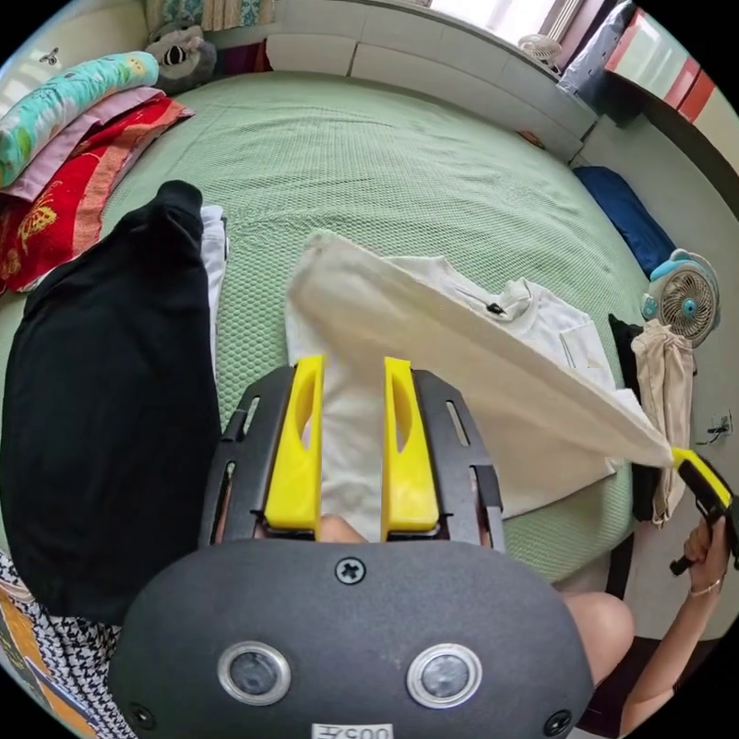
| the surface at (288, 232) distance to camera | 28 centimeters |
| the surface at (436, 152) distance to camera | 49 centimeters |
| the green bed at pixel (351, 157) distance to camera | 38 centimeters |
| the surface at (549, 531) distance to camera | 24 centimeters |
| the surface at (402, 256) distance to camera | 31 centimeters |
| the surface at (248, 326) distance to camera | 24 centimeters |
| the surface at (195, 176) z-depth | 30 centimeters |
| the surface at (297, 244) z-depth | 28 centimeters |
